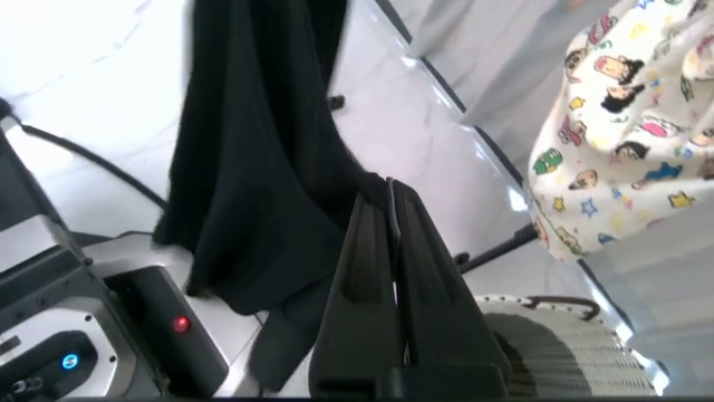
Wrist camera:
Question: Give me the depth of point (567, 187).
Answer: approx. 534 mm

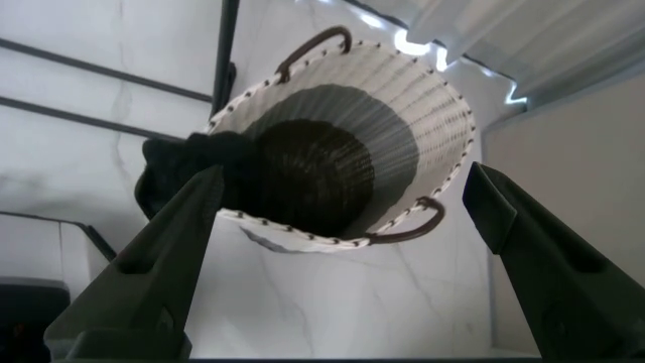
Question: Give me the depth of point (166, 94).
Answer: approx. 874 mm

